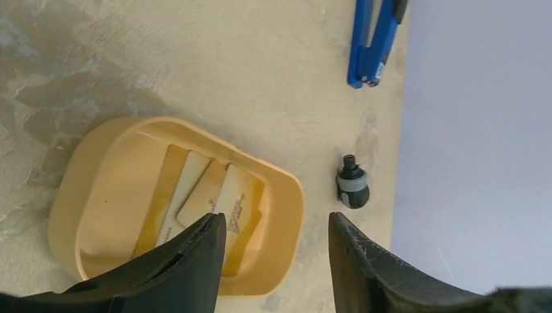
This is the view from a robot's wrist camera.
If I'm looking through this camera, how far away is the spot at pixel (x=251, y=284)? No need to be exact. Tell me briefly.
Somewhere near 288 millimetres.
Give me the depth of the spot at pixel (x=396, y=236). No need to be exact. Tell me briefly.
About 650 millimetres from the camera.
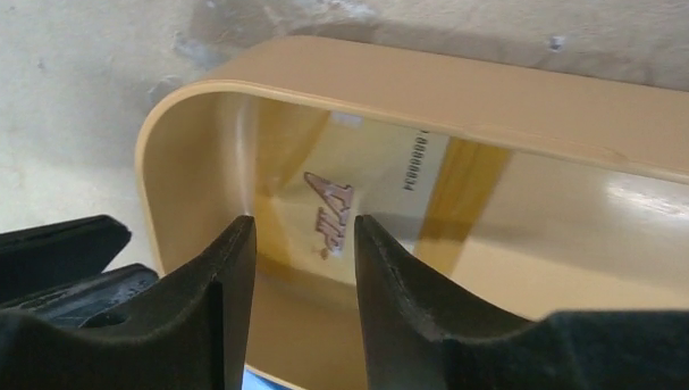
If I'm looking through this camera, how far away is the spot at pixel (x=160, y=229)? No need to be exact. Tell me briefly.
Somewhere near 141 millimetres.
Give me the depth of the spot at pixel (x=55, y=217). No need to be exact. Tell me briefly.
About 240 millimetres from the camera.
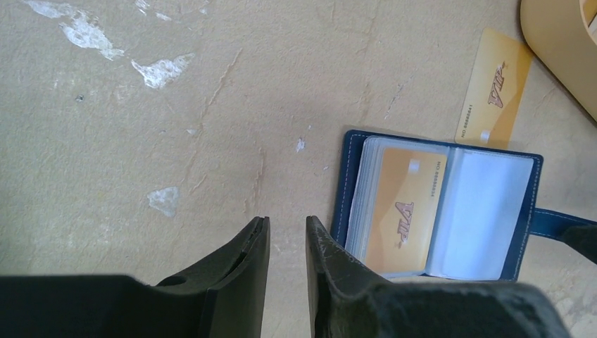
If I'm looking through this camera, how far away is the spot at pixel (x=422, y=142)? No need to be exact. Tell me briefly.
Somewhere near 208 millimetres.
Give me the depth of the spot at pixel (x=395, y=163). No need to be exact. Tell me briefly.
About 196 millimetres from the camera.
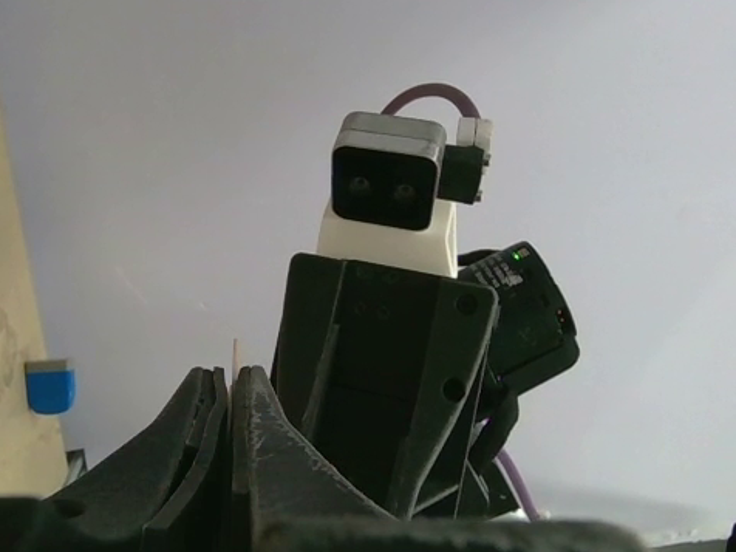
If I'm looking through this camera, how far away is the spot at pixel (x=152, y=19)? No need to be exact. Tell me briefly.
Somewhere near 611 millimetres.
Give me the depth of the spot at pixel (x=325, y=274). No need to be exact. Tell me briefly.
About 262 millimetres from the camera.
